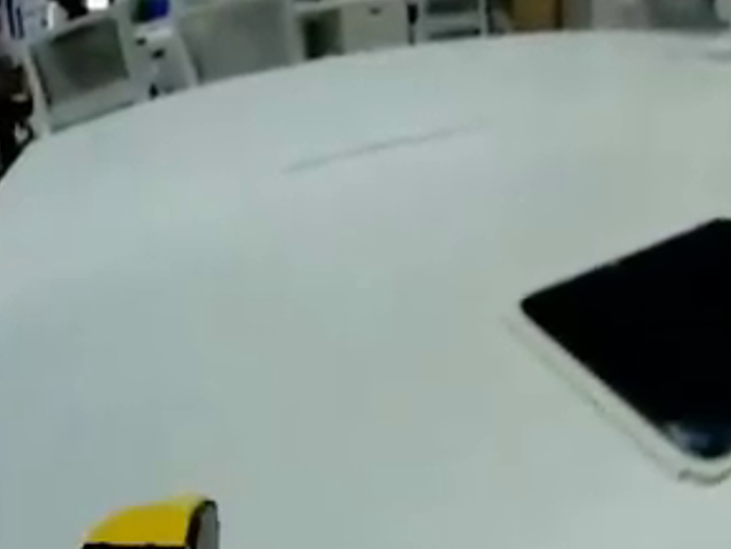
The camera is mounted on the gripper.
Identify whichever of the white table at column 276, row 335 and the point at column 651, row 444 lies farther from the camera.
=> the white table at column 276, row 335
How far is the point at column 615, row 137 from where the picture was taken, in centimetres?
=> around 56.4 cm
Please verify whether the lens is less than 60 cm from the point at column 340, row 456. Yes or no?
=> yes
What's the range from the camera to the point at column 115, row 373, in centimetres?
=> around 32.8 cm
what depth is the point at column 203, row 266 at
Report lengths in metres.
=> around 0.423 m
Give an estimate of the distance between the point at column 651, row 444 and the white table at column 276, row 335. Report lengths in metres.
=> around 0.227 m
